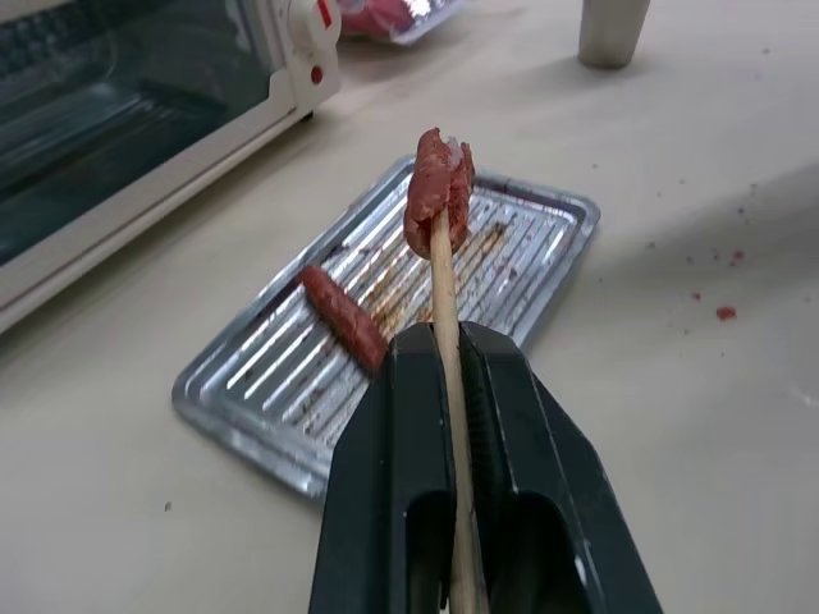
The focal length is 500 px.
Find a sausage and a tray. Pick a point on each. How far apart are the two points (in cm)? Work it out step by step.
Sausage: pixel (353, 326), depth ≈ 23.6 cm
Tray: pixel (274, 389), depth ≈ 21.9 cm
Offset across the image ≈ 4.3 cm
Depth offset = 23.6 - 21.9 = 1.7 cm
Total distance = √(offset across the image² + depth offset²) = √(4.3² + 1.7²) = 4.6 cm
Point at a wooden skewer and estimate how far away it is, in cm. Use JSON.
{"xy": [467, 587], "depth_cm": 6.5}
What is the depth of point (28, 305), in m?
0.239
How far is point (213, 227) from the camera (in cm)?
32.0
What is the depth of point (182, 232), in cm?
31.9
